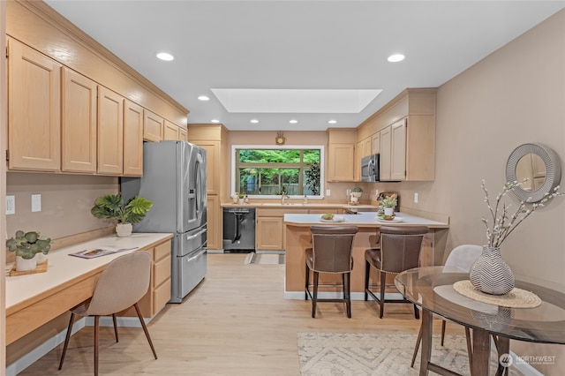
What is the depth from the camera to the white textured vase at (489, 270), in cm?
154.1
